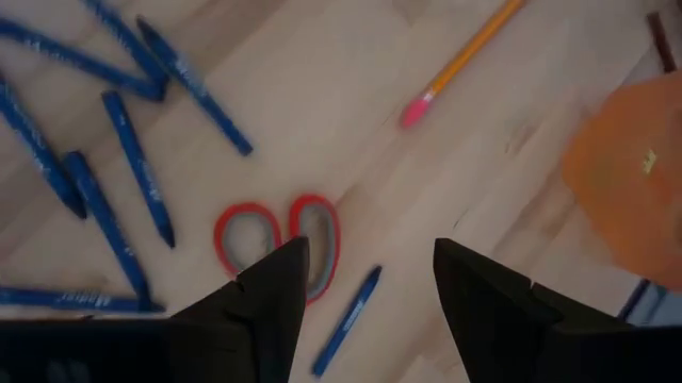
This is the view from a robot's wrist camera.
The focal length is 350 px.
<question>Scanning the image column by column from left to right, which do you reach first, the blue crayon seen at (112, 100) or the red-handled scissors?</question>
<answer>The blue crayon</answer>
<question>For the blue crayon to come late in a sideways sweep across the picture, which side should the sweep start on, right or left?</question>
<answer>Right</answer>
<question>If a horizontal line sweeps down the photo from its top edge, which would it touch first, the blue crayon or the red-handled scissors?</question>
<answer>The blue crayon</answer>
<question>Compared with the blue crayon, does the red-handled scissors have more room between it and the photo's top edge?</question>
<answer>Yes</answer>
